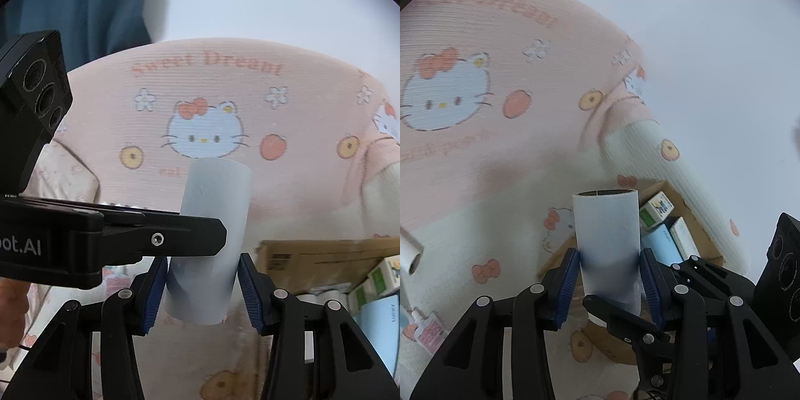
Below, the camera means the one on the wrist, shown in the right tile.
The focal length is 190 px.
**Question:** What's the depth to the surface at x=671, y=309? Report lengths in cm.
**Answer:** 6.2cm

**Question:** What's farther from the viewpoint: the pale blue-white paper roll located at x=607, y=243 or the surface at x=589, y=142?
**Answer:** The surface at x=589, y=142

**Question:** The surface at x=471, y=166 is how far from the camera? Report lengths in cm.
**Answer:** 31.9cm

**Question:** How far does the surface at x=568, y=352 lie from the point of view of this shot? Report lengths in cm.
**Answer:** 25.4cm

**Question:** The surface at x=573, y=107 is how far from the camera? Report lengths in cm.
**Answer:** 44.6cm

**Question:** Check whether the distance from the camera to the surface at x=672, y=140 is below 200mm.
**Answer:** No

